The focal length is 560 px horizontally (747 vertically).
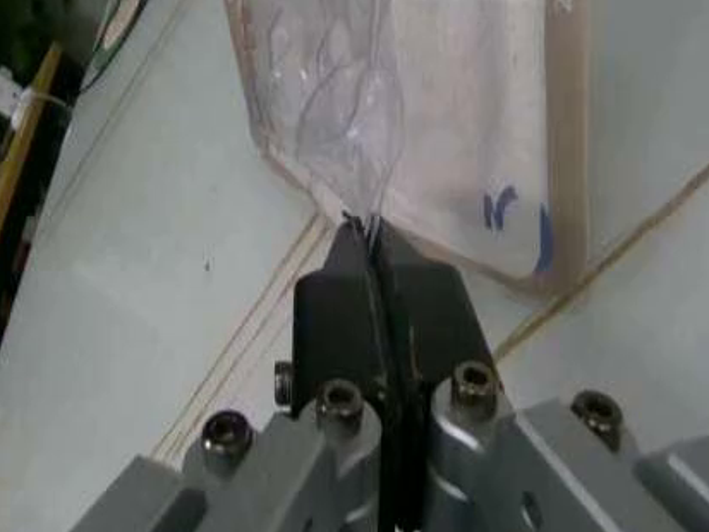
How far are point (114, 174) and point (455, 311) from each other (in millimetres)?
407

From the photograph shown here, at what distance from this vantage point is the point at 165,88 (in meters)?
0.42

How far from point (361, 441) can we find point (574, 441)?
1.16 inches

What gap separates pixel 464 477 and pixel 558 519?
0.02 metres

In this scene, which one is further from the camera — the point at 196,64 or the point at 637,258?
the point at 196,64

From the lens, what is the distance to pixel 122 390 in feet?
0.96

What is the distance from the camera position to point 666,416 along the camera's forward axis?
11.0cm

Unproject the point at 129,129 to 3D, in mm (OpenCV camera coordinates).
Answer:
(-190, -86, 454)

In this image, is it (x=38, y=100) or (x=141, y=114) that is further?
(x=38, y=100)

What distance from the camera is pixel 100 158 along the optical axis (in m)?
0.50

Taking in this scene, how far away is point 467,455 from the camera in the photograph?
0.282ft

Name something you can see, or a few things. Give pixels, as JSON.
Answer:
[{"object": "clear plastic wrapper", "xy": [347, 21]}]

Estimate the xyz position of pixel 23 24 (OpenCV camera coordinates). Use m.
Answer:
(-1.433, -0.782, 2.268)

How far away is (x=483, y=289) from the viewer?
0.15 meters

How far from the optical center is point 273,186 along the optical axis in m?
0.25

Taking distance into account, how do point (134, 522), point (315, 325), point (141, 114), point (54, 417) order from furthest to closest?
point (141, 114) > point (54, 417) > point (315, 325) > point (134, 522)

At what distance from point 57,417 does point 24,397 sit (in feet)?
0.31

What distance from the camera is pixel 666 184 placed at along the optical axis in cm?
12.5
